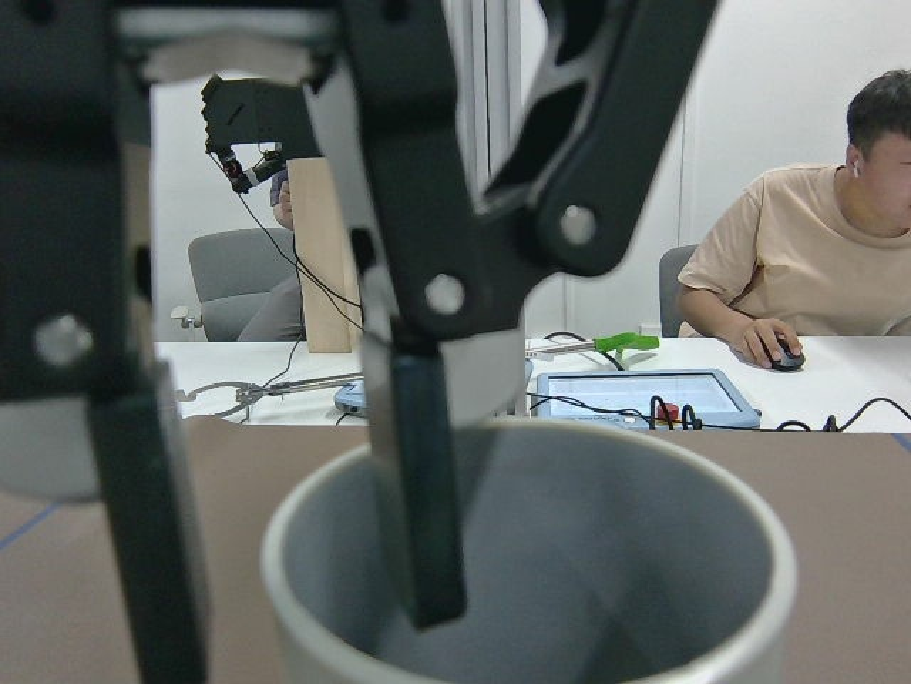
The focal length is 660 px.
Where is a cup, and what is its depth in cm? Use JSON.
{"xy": [624, 562], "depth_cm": 15.8}
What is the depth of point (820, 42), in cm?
228.0
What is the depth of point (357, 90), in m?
0.08
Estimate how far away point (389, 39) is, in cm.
8.2
